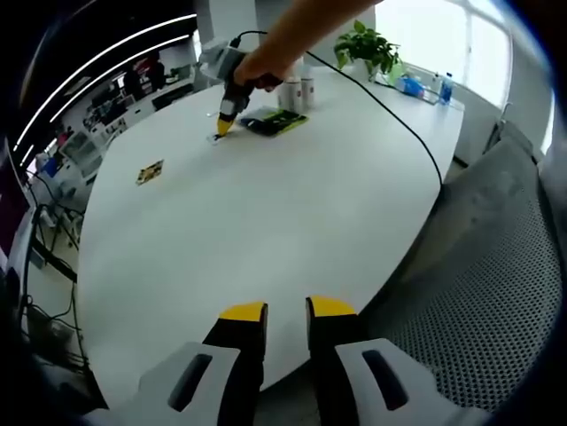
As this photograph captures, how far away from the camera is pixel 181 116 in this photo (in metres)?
0.53

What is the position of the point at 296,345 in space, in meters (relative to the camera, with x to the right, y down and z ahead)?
(0.008, 0.109, 0.127)

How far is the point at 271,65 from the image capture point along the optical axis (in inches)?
8.72

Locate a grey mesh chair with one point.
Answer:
(496, 293)

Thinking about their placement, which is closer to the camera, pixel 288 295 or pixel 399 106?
pixel 288 295

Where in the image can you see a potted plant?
[368,43]

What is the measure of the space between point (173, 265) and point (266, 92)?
0.63 m

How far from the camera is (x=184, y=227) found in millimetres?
213

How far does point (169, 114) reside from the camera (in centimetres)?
60.1

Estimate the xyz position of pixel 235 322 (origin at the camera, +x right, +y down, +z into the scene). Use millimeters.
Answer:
(-26, 54, 80)

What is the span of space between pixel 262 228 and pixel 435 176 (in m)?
0.30

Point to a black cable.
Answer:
[398,119]

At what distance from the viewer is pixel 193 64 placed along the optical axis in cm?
240.3

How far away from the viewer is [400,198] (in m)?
0.22

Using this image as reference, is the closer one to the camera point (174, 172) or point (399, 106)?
point (174, 172)

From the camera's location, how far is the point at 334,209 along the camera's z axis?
0.21 metres

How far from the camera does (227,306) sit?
0.15m

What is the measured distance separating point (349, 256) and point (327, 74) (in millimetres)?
1089

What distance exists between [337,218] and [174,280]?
0.634 feet

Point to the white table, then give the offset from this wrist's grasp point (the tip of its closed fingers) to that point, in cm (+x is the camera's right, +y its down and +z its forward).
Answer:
(266, 223), offset (-2.0, -3.9, 8.5)

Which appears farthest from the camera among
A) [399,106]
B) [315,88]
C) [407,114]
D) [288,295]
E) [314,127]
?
[315,88]
